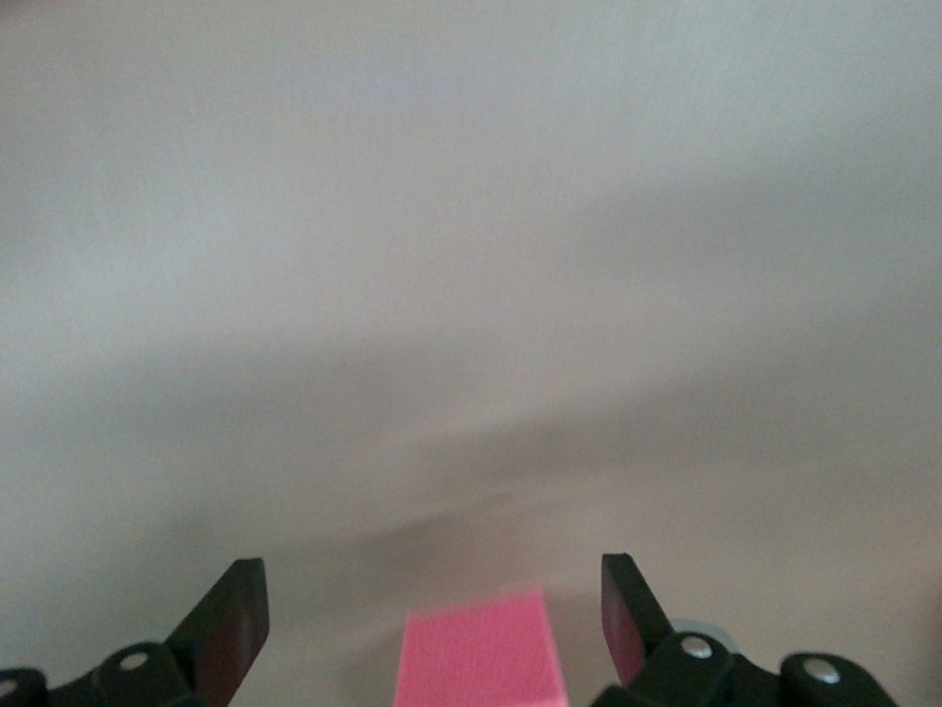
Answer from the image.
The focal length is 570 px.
Input: With respect to the gripper, is the pinkish-red block located on the left or on the right?
(A) left
(B) right
Output: B
Input: how far do I still have to push forward to be even with the pinkish-red block
Output: 0.016 m
